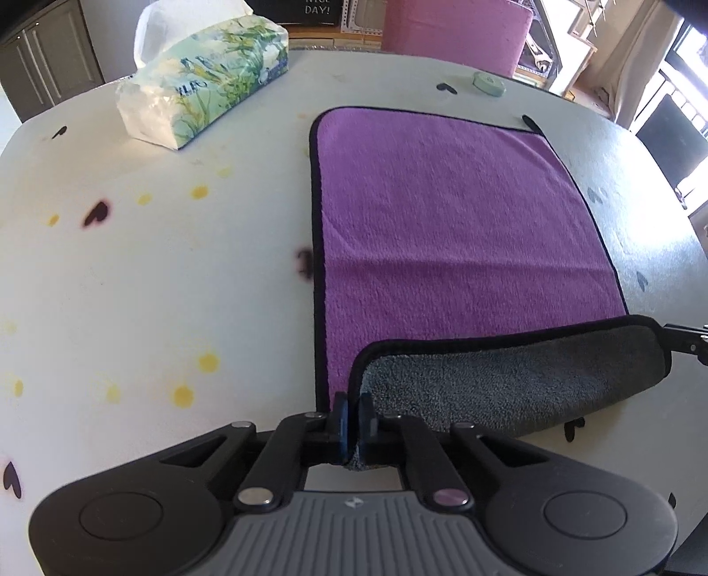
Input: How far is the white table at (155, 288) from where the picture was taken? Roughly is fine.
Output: 8 inches
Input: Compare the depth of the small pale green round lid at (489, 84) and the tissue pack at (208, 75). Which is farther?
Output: The small pale green round lid
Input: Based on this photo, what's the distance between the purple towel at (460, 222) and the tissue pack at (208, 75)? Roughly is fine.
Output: 10 inches
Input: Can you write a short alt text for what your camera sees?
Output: A black robot gripper at the edge of a partly folded purple and grey cloth on a white table, with a floral tissue pack nearby.
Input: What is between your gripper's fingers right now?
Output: The black-trimmed corner of the cloth's folded grey flap is between my fingers.
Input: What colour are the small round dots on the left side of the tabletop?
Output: The small round dots are yellow.
